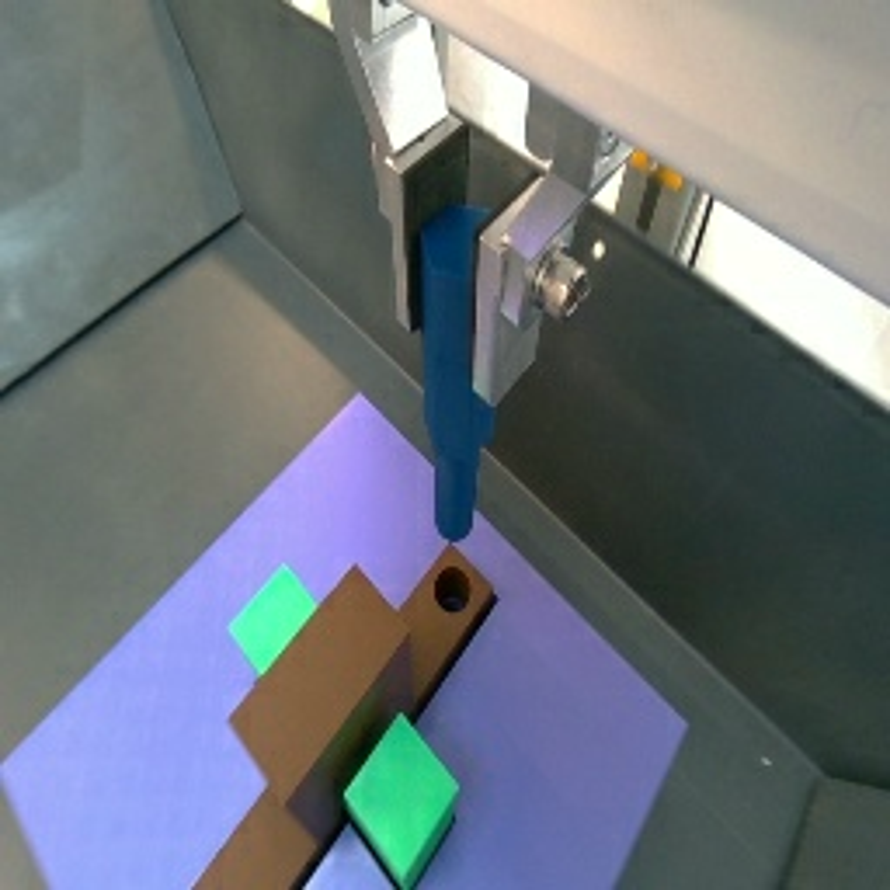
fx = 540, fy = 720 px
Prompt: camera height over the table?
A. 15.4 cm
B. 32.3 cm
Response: B. 32.3 cm

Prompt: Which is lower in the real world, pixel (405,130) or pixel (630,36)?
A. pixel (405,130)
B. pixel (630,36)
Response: A. pixel (405,130)

